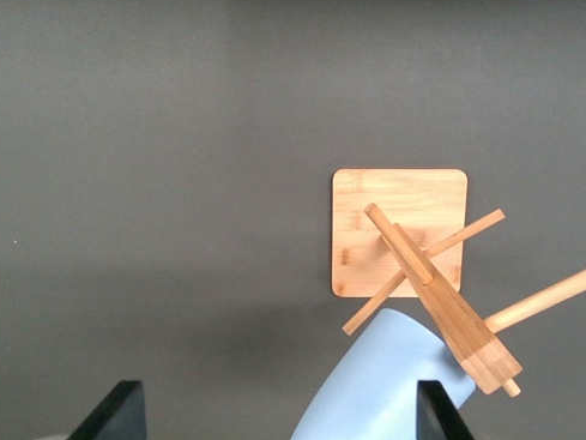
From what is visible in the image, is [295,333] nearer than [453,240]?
No

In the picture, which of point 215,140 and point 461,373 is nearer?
point 461,373

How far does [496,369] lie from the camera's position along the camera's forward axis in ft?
0.797

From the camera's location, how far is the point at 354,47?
54.3cm

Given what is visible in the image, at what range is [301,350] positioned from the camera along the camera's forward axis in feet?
1.998

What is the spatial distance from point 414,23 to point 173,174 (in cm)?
33.7

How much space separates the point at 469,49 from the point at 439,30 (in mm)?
42

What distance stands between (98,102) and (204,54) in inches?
5.57

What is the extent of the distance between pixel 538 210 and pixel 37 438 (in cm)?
74.2

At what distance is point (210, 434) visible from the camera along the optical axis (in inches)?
25.02

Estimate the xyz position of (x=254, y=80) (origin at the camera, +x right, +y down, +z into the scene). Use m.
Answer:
(-0.045, -0.164, 0.555)

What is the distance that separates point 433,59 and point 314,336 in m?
0.371

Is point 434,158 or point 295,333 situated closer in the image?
point 434,158

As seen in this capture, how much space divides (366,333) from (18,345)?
1.768 feet

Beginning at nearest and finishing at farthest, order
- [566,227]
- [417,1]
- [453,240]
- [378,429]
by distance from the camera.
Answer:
[378,429] → [453,240] → [417,1] → [566,227]

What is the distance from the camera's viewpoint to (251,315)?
604 millimetres

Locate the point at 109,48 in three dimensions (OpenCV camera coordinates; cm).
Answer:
(-21.7, -20.3, 55.6)

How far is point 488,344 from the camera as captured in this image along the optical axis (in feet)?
0.790

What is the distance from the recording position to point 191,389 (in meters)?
0.625

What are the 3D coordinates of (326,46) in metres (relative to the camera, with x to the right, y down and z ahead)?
(0.039, -0.202, 0.545)

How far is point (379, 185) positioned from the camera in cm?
56.0

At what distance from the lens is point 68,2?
54.9 cm

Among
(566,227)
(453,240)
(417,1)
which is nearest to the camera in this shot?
(453,240)
